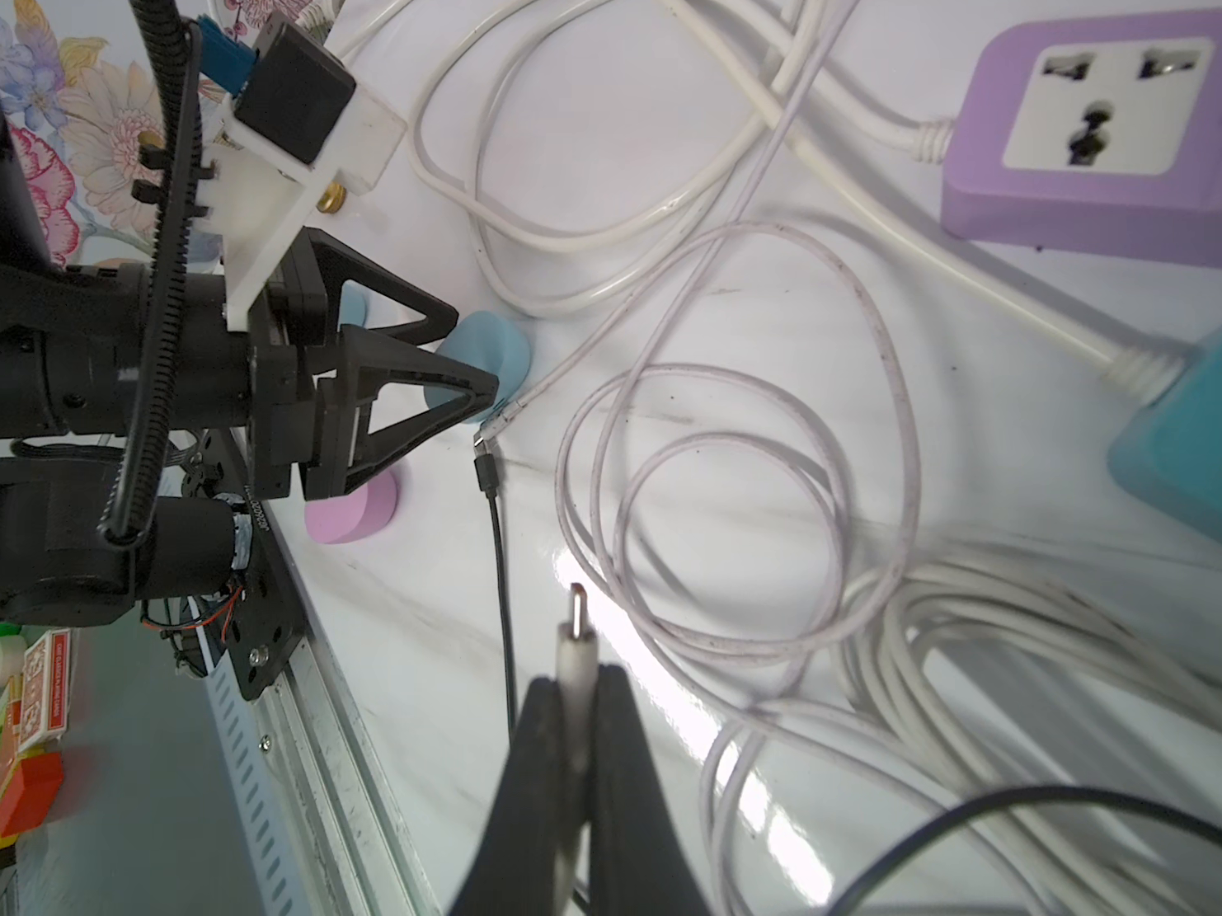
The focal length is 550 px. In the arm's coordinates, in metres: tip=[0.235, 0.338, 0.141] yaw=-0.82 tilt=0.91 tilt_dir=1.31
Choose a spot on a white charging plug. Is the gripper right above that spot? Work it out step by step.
White charging plug: pixel (573, 637)
Spot straight below the gripper: (741, 647)
Error right in the picture ≈ 0.009 m (measured parallel to the ground, though from here the point appears left of the landing spot)
Error up in the picture ≈ 0.014 m
Picture right, in the arm's axes = (cos(yaw), sin(yaw)) = (cos(-0.82), sin(-0.82)) = (0.682, -0.731)
Picture up, in the arm's axes = (-sin(yaw), cos(yaw)) = (0.731, 0.682)
Move = error right × picture right + error up × picture up = 0.009 × (0.682, -0.731) + 0.014 × (0.731, 0.682) = (0.016, 0.003) m
Goal = tip + move = (0.235, 0.338) + (0.016, 0.003) = (0.251, 0.341) m
Distance to move = √(0.016² + 0.003²) = 0.016 m
Lined up (within 0.02 m)? 0.016 < 0.02, so yes
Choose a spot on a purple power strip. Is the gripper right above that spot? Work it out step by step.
Purple power strip: pixel (1118, 140)
Spot straight below the gripper: (741, 647)
Error right in the picture ≈ 0.110 m
Error up in the picture ≈ 0.122 m
Picture right, in the arm's axes = (cos(yaw), sin(yaw)) = (cos(-0.82), sin(-0.82)) = (0.682, -0.731)
Picture up, in the arm's axes = (-sin(yaw), cos(yaw)) = (0.731, 0.682)
Move = error right × picture right + error up × picture up = 0.110 × (0.682, -0.731) + 0.122 × (0.731, 0.682) = (0.164, 0.003) m
Goal = tip + move = (0.235, 0.338) + (0.164, 0.003) = (0.399, 0.341) m
Distance to move = √(0.164² + 0.003²) = 0.164 m
Lined up (within 0.02 m)? 0.164 ≥ 0.02, so no
